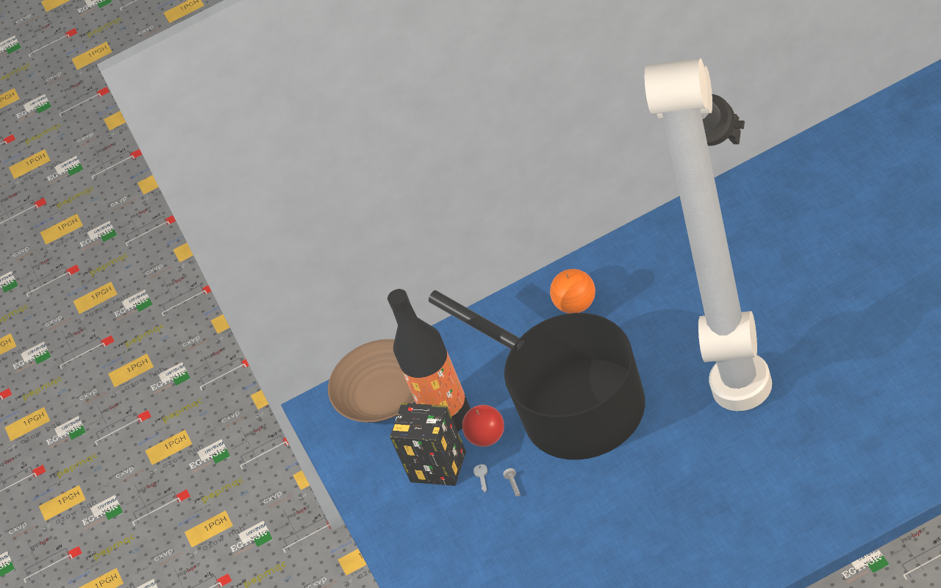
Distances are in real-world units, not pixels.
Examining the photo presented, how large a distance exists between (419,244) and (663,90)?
1.080 metres

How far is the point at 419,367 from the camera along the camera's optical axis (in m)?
4.047

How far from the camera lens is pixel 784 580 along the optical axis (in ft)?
12.635

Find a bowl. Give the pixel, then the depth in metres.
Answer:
[369,384], 4.277 metres

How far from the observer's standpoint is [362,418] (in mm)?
4218

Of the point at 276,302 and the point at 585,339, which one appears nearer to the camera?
the point at 585,339

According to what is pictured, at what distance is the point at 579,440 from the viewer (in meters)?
4.041

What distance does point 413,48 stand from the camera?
441.3 cm

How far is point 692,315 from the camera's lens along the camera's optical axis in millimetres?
4206

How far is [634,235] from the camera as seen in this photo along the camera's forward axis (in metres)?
4.343

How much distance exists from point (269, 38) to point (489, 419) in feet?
2.355

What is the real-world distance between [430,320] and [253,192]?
0.530m

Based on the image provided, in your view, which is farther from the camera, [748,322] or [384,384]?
[384,384]

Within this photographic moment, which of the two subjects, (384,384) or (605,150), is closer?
(384,384)

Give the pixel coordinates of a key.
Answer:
(481, 475)

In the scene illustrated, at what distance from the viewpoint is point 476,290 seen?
4.856 meters

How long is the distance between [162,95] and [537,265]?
0.917 m

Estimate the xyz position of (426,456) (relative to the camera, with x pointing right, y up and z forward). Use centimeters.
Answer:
(-6.8, -24.8, 406.3)

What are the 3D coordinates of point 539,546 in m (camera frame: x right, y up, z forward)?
(0.103, -0.379, 3.997)
